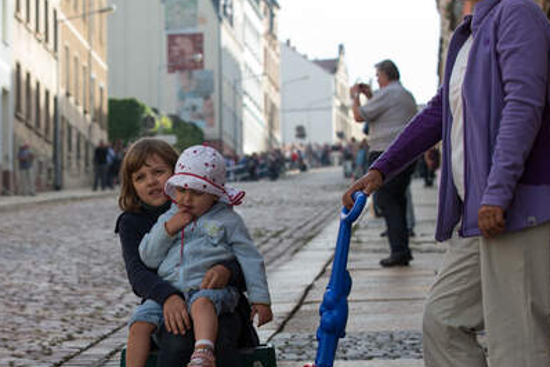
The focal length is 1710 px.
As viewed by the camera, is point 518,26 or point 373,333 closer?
point 518,26

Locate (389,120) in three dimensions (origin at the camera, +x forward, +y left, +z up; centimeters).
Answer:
(1555, -103, 57)

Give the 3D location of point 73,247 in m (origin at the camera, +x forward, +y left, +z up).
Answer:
(21.29, 2.52, -0.80)

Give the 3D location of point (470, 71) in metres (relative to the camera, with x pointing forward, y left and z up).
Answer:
(5.51, -0.62, 0.36)

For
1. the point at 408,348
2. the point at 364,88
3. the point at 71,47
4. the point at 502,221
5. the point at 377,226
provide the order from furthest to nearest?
the point at 71,47, the point at 377,226, the point at 364,88, the point at 408,348, the point at 502,221

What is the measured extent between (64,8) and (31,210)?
3890 cm

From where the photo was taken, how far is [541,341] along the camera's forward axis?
5.42 m

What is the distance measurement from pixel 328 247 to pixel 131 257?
1417 cm

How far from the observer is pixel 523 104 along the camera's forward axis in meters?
5.31

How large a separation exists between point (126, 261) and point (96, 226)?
20.6 meters

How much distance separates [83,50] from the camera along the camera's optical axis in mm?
77554

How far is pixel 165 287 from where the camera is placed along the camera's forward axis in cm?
570

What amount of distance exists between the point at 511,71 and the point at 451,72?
383 mm

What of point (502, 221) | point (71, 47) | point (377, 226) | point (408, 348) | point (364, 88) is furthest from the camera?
point (71, 47)

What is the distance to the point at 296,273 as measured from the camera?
1590 centimetres

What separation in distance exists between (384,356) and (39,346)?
2.47 metres

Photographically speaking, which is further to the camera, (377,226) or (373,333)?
(377,226)

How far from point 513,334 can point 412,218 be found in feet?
50.2

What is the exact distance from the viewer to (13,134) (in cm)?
6069

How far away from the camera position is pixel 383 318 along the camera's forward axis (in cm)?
1175

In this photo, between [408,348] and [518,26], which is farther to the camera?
[408,348]

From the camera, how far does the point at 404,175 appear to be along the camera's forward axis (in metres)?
14.5

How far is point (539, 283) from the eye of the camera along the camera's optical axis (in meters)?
5.42
